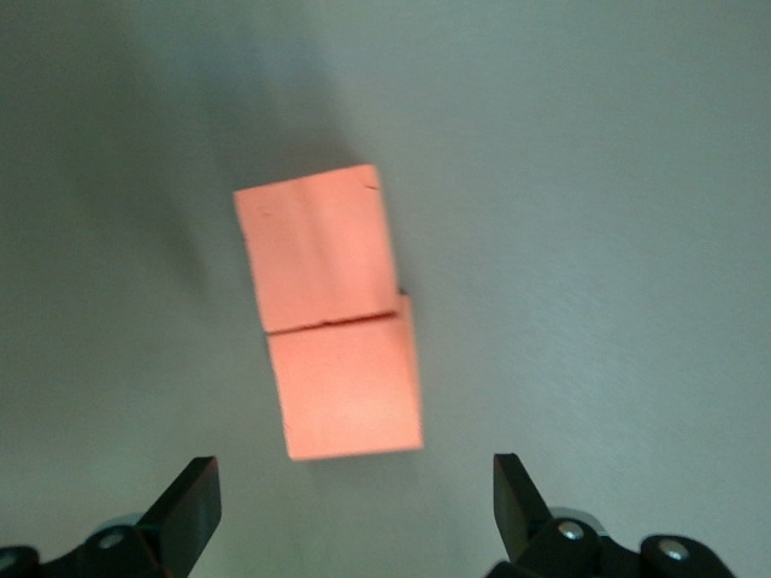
Side to side, the width of the orange block at <315, 229> is about 2.3 inches.
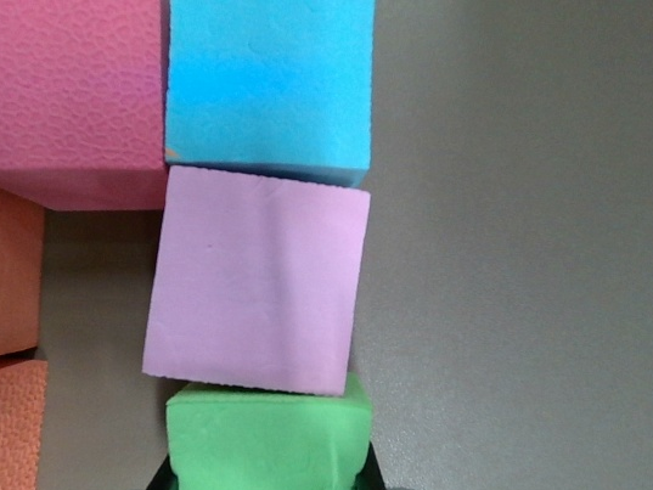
Side to side, the width of the pink block at <254, 300> is about 2.3 inches.
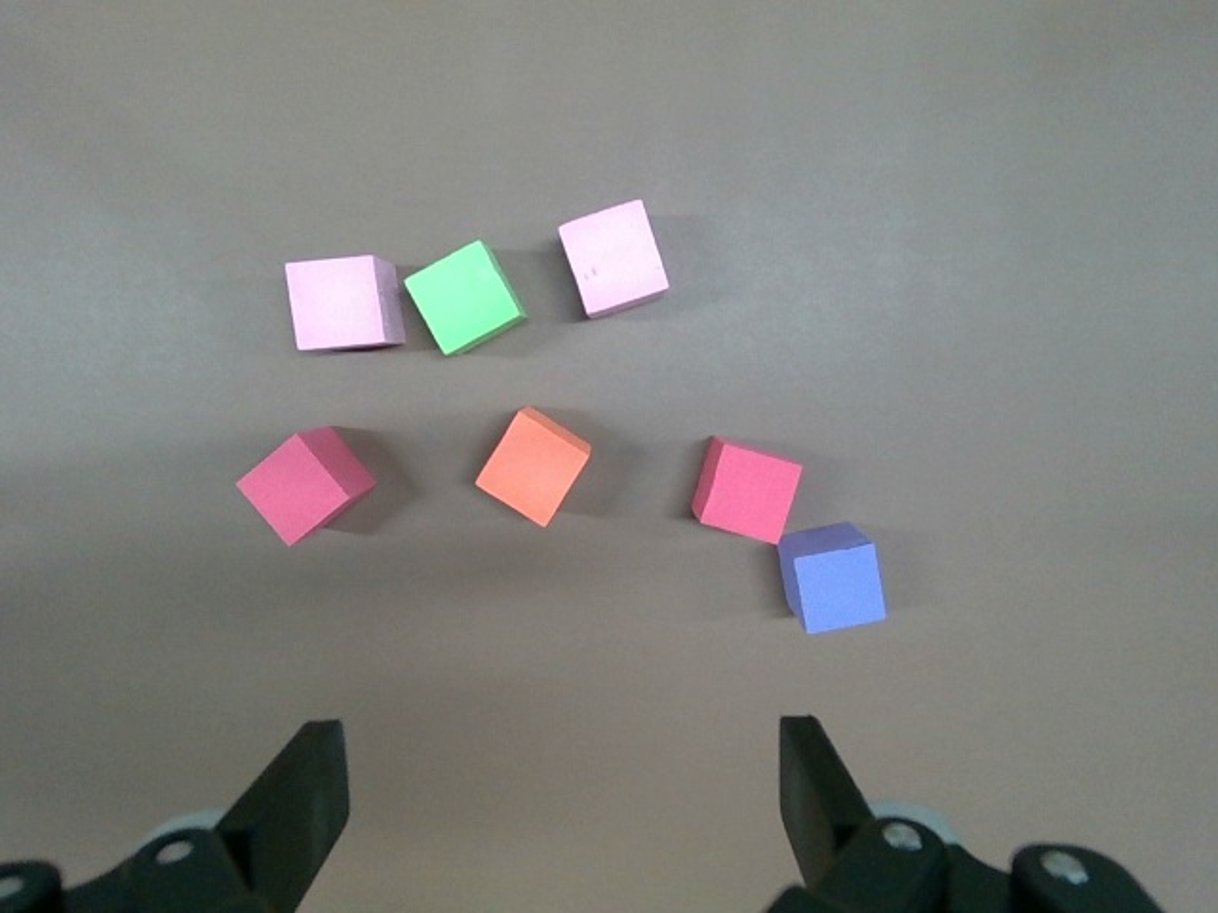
Side to side, the width of the green block at <467, 303> is about 2.4 inches.
